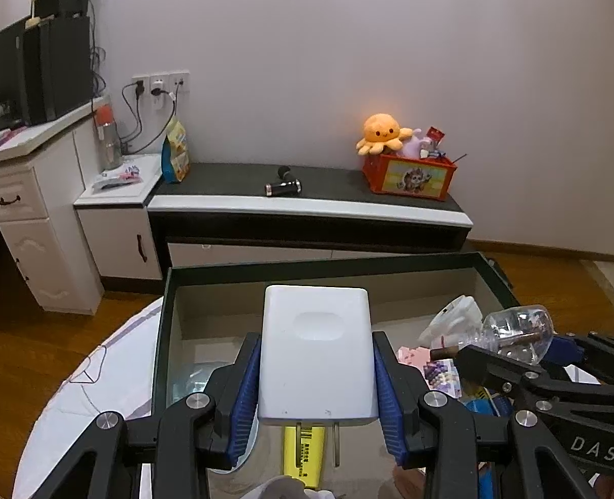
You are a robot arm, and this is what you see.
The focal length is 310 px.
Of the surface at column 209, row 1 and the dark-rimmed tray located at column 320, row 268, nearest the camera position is the dark-rimmed tray located at column 320, row 268.
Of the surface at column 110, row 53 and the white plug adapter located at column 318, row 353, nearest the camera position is the white plug adapter located at column 318, row 353.
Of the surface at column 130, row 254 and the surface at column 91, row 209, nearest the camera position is the surface at column 91, row 209.
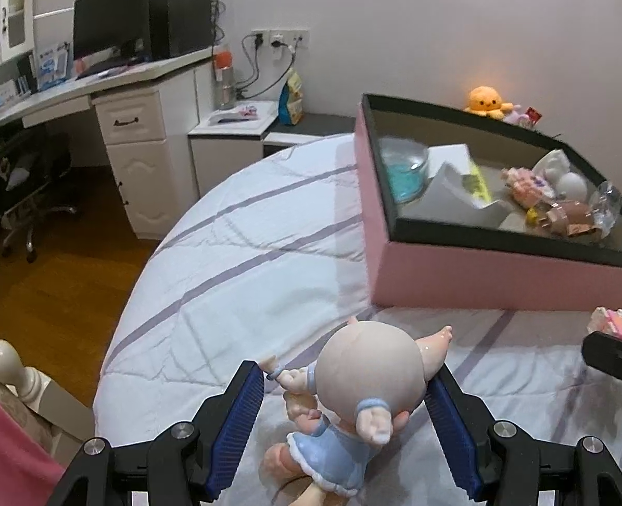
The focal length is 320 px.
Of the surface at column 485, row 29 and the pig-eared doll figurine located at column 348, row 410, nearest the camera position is the pig-eared doll figurine located at column 348, row 410.
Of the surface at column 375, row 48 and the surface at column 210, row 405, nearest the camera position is the surface at column 210, row 405.
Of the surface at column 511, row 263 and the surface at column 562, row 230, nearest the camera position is the surface at column 511, row 263.
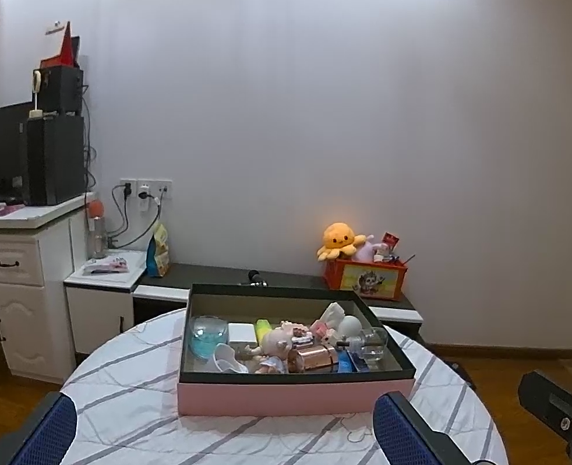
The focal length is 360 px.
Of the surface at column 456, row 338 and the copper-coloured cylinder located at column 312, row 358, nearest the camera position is the copper-coloured cylinder located at column 312, row 358.
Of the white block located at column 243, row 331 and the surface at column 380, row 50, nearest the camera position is the white block located at column 243, row 331.
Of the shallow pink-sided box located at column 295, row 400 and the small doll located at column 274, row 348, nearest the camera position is the shallow pink-sided box.
